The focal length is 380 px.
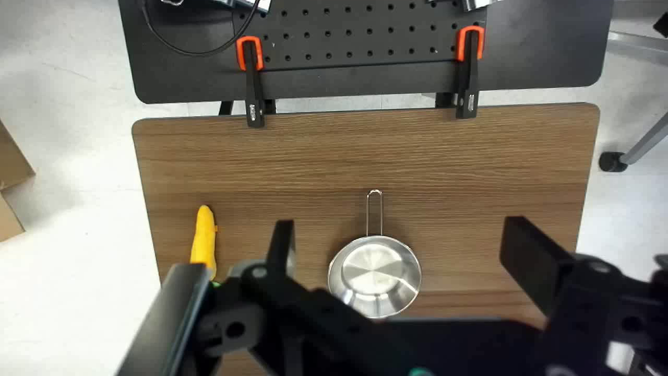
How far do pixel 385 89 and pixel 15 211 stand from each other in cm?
143.6

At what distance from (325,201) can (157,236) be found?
25.6 centimetres

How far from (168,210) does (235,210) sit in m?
0.096

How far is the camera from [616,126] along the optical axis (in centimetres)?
115.4

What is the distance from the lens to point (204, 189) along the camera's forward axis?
54.0cm

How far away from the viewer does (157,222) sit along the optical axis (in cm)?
55.9

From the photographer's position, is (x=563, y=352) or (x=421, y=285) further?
(x=421, y=285)

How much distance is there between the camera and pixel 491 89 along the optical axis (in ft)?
1.602

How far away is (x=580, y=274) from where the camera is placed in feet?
0.375

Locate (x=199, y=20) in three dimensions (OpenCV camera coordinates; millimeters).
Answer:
(-164, -204, 461)

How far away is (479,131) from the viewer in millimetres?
507

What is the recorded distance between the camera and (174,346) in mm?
85

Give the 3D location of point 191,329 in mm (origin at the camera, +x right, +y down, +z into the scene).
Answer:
(-34, 33, 91)

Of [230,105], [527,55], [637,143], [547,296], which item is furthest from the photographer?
[637,143]

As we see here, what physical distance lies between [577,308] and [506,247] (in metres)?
0.069

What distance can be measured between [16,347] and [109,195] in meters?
0.816

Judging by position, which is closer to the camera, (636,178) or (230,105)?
(230,105)

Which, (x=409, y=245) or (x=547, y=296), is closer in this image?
(x=547, y=296)

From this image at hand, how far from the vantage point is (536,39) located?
1.535 ft

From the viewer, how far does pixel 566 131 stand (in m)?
0.504

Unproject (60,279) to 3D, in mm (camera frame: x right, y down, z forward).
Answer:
(-1002, 329, 1401)

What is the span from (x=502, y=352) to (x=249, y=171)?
1.558ft

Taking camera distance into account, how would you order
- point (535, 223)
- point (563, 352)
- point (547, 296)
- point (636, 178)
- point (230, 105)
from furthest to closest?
point (636, 178) > point (230, 105) > point (535, 223) > point (547, 296) > point (563, 352)
